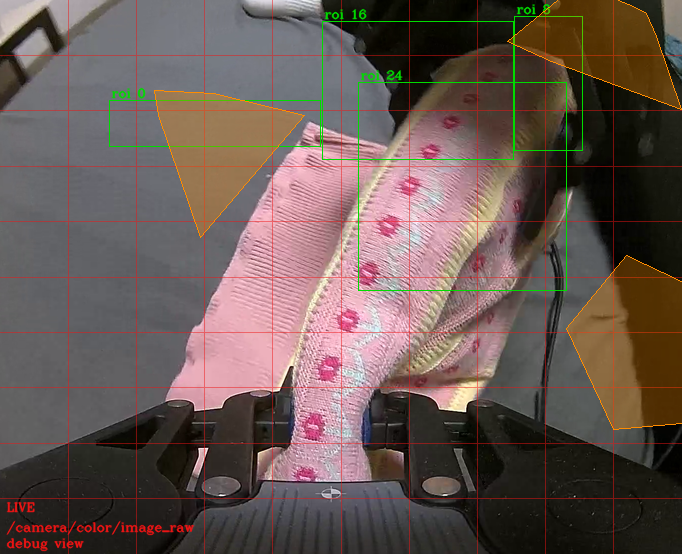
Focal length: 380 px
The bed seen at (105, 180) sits 269 millimeters from the camera.
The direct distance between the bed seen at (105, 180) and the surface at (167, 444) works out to 284 millimeters.
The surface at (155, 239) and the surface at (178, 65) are 228 millimeters apart.
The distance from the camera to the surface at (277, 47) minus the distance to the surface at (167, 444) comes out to 285 millimeters.
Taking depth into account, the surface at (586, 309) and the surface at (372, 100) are 259 millimeters apart.
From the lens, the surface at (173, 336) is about 221 millimeters away.
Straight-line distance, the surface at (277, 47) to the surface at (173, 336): 324 millimeters.
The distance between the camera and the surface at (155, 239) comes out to 249 millimeters.
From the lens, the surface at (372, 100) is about 323 millimeters away.
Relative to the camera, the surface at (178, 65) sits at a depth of 337 millimeters.
